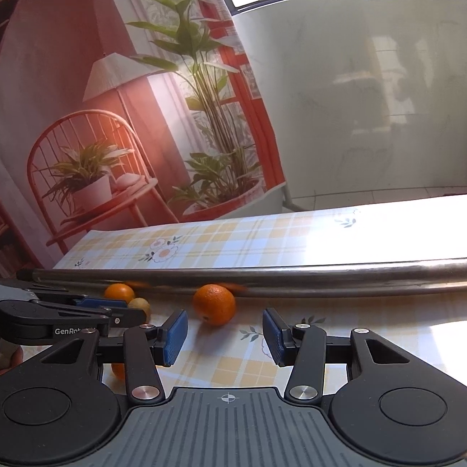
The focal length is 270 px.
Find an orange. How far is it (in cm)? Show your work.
Pixel: (214, 302)
Opposite edges: (197, 290), (232, 317)
Apparent span = sqrt((232 - 197)^2 + (317 - 290)^2) = 44 px
True span ≈ 3.7 cm
Distance = focal length * true span / apparent span = 270 * 3.7 / 44 = 22.7 cm
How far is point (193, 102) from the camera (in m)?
0.818
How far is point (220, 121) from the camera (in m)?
0.886
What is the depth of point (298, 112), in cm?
104.5
